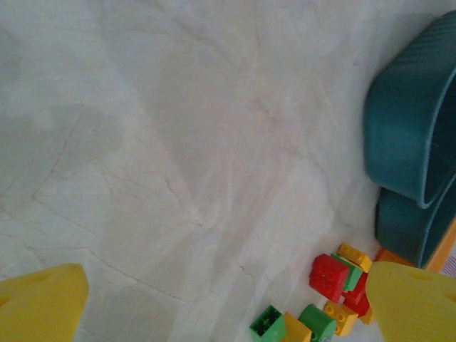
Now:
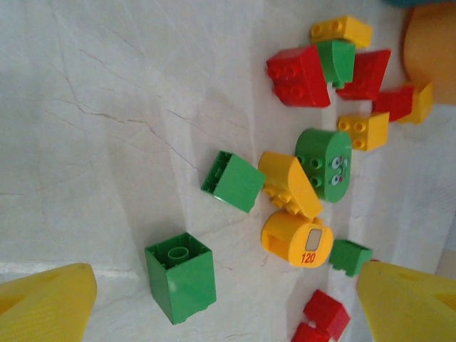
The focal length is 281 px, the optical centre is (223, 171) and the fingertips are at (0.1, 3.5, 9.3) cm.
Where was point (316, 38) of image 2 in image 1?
[342, 253]
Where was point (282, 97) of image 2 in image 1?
[314, 283]
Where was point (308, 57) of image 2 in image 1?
[343, 273]
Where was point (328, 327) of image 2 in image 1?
out of view
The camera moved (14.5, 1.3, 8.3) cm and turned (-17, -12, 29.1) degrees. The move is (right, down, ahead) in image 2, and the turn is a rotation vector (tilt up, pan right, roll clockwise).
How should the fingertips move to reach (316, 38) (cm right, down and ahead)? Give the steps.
In image 1: (342, 253)
Lens distortion: small
Corrected for the turn = (342, 253) rotated by (17, 12, -29.1) degrees = (423, 84)
Parallax in x = 423 − 316 = 107 px
Pixels from centre = 423 − 223 = 200 px
Depth = (focal length × move right − pixels from centre × move ahead) / parallax = (281 × 14.5 − 200 × 8.3) / 107 = (4074.5 − 1660) / 107 = 2414.5 / 107 = 22.6 cm
Right of the camera ≈ 7.5 cm
Down from the camera ≈ -10.8 cm
Offset = (right, down, depth) − fingertips = (7.5, -10.8, 22.6) − (0.1, 3.5, 9.3) = (7.4, -14.3, 13.3) cm
Between the fingers? no
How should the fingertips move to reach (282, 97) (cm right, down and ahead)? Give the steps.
In image 1: (314, 283)
Lens distortion: small
Corrected for the turn = (314, 283) rotated by (17, 12, -29.1) degrees = (403, 129)
Parallax in x = 403 − 282 = 121 px
Pixels from centre = 403 − 223 = 180 px
Depth = (focal length × move right − pixels from centre × move ahead) / parallax = (281 × 14.5 − 180 × 8.3) / 121 = (4074.5 − 1494) / 121 = 2580.5 / 121 = 21.3 cm
Right of the camera = (x − centre x) × depth / focal length = (282 − 223) × 21.3 / 281 = 4.5 cm
Down from the camera = (y − centre y) × depth / focal length = (97 − 171) × 21.3 / 281 = -5.6 cm
Offset = (right, down, depth) − fingertips = (4.5, -5.6, 21.3) − (0.1, 3.5, 9.3) = (4.4, -9.1, 12.0) cm
Between the fingers? no
